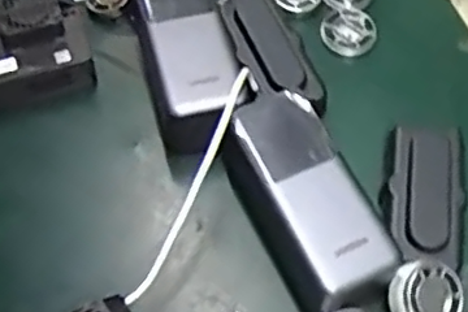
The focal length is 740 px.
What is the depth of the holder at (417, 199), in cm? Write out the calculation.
Opposite edges: (431, 125), (421, 258)
Real span ≈ 8.5 cm
Apparent span = √((431 - 421)² + (258 - 125)²) = 133 px
Distance from the camera = focal length × real span / apparent span = 740 × 8.5 / 133 = 47.3 cm
